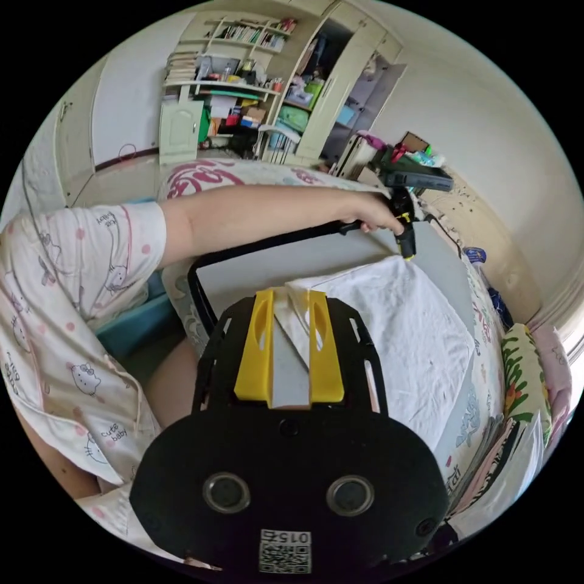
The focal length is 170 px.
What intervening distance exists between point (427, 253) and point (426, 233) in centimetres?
43.9

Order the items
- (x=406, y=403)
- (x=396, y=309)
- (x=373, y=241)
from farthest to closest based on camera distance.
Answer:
(x=373, y=241) → (x=396, y=309) → (x=406, y=403)

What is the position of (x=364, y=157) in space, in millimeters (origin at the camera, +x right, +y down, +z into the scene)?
(1122, -2073, 1919)

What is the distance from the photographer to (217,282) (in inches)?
8.26

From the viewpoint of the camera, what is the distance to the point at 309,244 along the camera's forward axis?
0.30m

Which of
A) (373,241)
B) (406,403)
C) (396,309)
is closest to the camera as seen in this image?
(406,403)

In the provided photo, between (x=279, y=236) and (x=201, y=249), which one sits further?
(x=279, y=236)

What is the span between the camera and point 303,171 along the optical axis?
0.63 meters

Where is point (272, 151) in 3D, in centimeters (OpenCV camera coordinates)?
(-27.1, -222.1, 208.6)

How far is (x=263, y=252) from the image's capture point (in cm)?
25.9

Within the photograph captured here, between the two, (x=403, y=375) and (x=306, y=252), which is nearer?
(x=403, y=375)

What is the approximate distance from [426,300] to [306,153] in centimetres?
320.1

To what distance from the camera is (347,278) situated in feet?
0.88

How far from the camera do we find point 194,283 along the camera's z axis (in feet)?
0.67

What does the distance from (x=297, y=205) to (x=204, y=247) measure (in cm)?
14.0

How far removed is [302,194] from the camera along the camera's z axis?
0.694 ft

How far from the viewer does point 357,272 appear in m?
0.28

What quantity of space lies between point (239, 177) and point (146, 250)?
1.163 ft

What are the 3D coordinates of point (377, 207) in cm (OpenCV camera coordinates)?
(14.9, -14.9, 24.6)

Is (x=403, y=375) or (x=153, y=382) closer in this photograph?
(x=403, y=375)

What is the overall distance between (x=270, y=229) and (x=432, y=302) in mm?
399

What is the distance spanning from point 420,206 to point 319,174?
177.8 cm

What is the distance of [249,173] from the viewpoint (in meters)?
0.43
